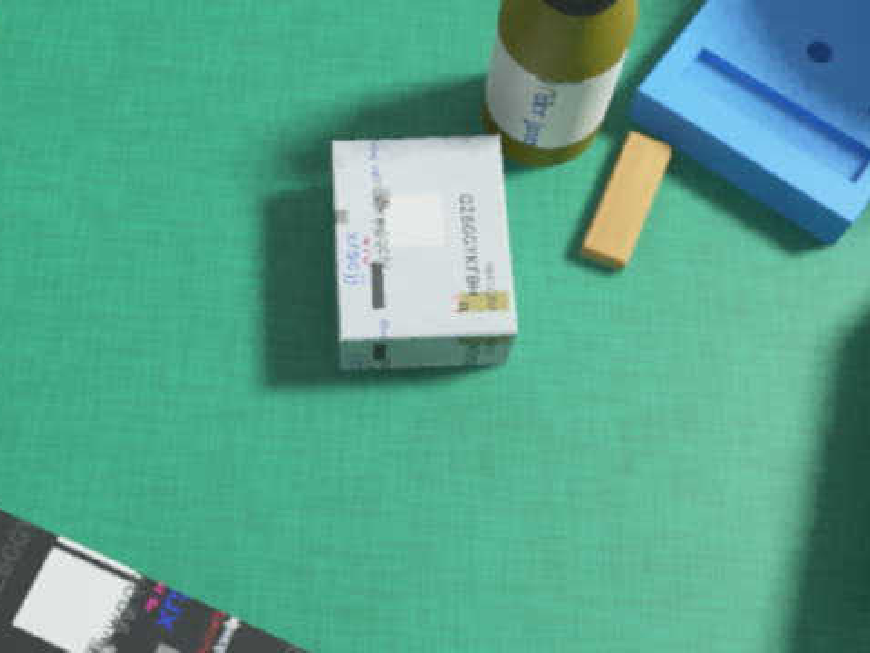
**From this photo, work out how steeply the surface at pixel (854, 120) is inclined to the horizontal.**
~0°

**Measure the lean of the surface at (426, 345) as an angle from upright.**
~1°

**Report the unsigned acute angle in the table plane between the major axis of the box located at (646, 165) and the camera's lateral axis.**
~67°

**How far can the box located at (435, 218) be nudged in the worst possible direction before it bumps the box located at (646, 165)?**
~2.9 cm

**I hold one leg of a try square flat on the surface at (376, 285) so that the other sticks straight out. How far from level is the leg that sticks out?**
~90°

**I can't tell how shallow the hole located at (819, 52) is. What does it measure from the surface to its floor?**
~0.9 cm

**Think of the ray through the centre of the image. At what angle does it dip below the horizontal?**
~69°

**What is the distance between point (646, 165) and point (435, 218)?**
~8.7 cm

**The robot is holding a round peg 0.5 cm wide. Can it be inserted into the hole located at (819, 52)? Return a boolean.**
true

